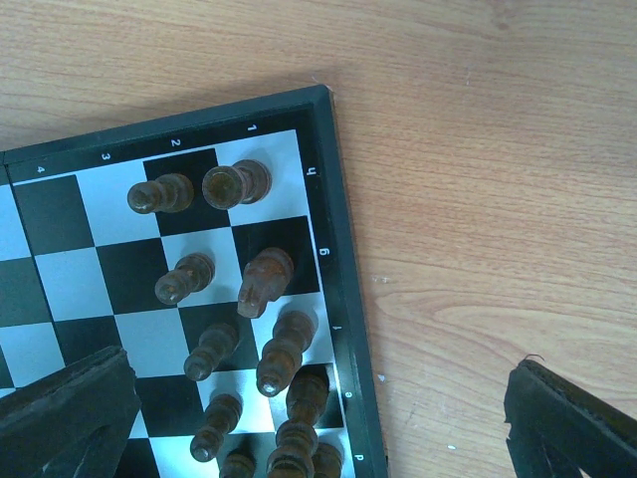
In the gripper's forward direction, the gap from the tips to the board located at (83, 259) measures 7.5 cm.
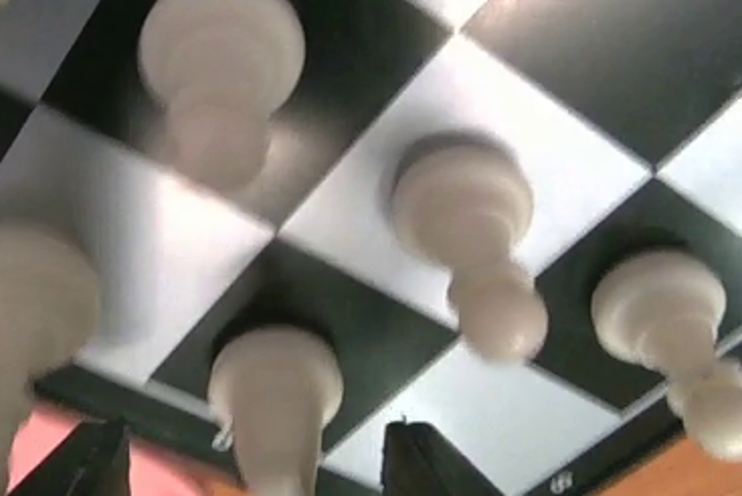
In the gripper's forward direction, the gap from the tips to the cream chess pawn located at (658, 306) measures 0.9 cm.
